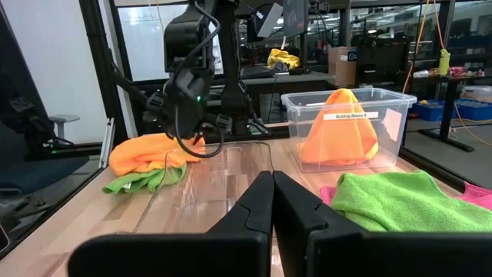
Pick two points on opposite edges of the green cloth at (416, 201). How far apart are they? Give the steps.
Physical size ≈ 18.9 cm
Endpoints: (332, 200), (466, 202)
Apparent size = sqrt((466 - 332)^2 + (202 - 200)^2) = 134 px
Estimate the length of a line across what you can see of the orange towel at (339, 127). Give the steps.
Physical size ≈ 15.9 cm
Endpoints: (339, 89), (339, 165)
Apparent size = 165 - 89 = 76 px
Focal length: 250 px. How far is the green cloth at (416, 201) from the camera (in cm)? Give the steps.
Depth = focal length * physical size / apparent size = 250 * 18.9 / 134 = 35.3 cm
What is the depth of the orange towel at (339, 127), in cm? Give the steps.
Depth = focal length * physical size / apparent size = 250 * 15.9 / 76 = 52.3 cm
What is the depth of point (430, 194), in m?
0.39
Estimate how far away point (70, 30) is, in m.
2.81
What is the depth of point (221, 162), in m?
0.64
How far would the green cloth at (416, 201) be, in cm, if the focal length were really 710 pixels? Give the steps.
Depth = focal length * physical size / apparent size = 710 * 18.9 / 134 = 100.1 cm
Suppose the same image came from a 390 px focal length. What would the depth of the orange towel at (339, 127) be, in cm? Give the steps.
Depth = focal length * physical size / apparent size = 390 * 15.9 / 76 = 81.6 cm
